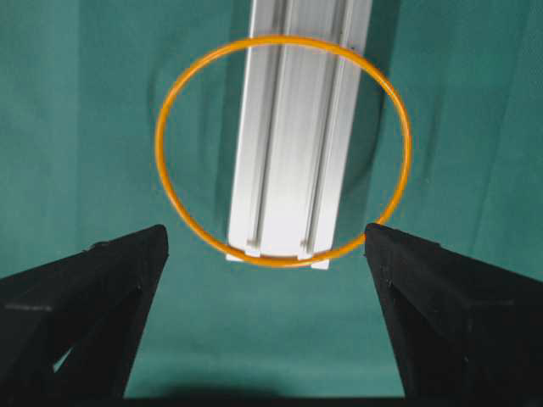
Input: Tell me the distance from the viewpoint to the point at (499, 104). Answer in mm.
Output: 327 millimetres
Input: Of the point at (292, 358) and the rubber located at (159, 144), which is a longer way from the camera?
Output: The point at (292, 358)
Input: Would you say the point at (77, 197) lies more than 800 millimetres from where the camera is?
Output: Nope
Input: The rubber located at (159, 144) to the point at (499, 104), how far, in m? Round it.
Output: 0.20 metres
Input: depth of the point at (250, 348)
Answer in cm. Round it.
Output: 37 centimetres
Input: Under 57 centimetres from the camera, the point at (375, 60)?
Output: Yep
